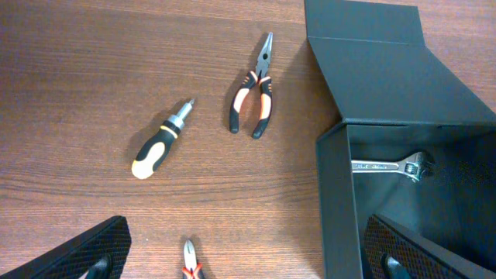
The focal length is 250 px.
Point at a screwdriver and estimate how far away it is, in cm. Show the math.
Position in the image: (152, 154)
Edge pixels: (135, 176), (194, 100)
Apparent span = √((194 - 135)² + (176 - 100)²) = 96 px
Actual span ≈ 11.9 cm
Distance = focal length × actual span / apparent span = 250 × 11.9 / 96 = 31.0 cm
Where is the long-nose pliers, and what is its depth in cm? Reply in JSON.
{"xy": [257, 77], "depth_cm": 35.0}
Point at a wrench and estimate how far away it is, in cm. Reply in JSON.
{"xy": [414, 167], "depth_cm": 34.9}
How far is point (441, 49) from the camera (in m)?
0.416
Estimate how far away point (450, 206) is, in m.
0.348
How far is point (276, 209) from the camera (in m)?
0.321
